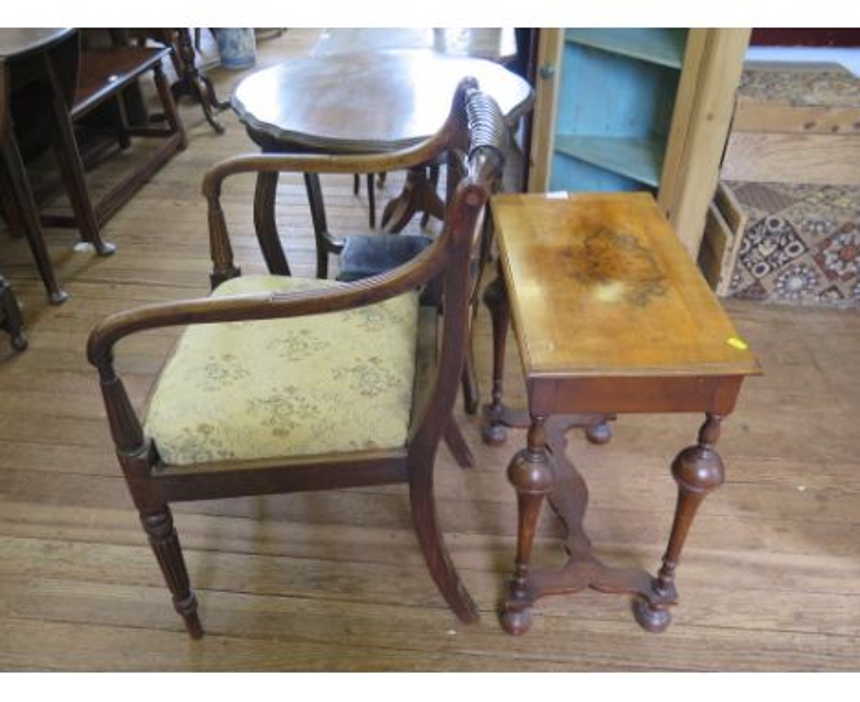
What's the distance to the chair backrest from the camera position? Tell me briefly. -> Around 1.40 m.
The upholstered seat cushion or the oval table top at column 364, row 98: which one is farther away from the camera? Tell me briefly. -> The more distant is the oval table top.
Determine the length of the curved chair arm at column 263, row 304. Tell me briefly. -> It measures roughly 0.49 m.
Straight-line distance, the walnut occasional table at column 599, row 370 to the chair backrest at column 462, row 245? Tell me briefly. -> I'd say 0.28 m.
